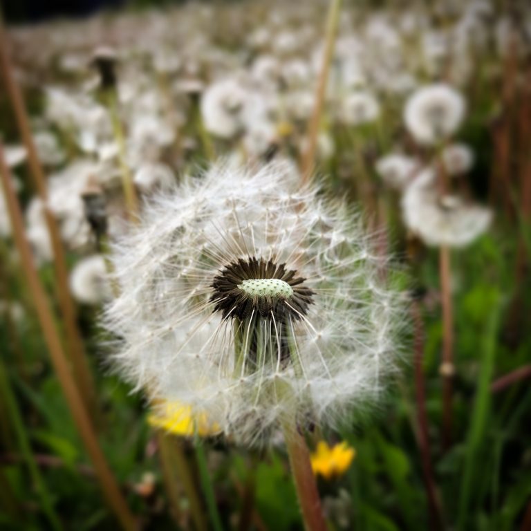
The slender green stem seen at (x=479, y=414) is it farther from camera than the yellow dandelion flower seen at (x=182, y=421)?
yep
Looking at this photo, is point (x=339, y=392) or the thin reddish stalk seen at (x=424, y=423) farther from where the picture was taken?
It's the thin reddish stalk seen at (x=424, y=423).
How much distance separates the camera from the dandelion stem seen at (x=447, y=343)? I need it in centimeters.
Approximately 47.0 cm.
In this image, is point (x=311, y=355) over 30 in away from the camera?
nope
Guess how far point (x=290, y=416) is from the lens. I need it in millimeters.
I'd say 316 mm.
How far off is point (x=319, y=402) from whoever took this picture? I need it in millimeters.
328 mm from the camera.
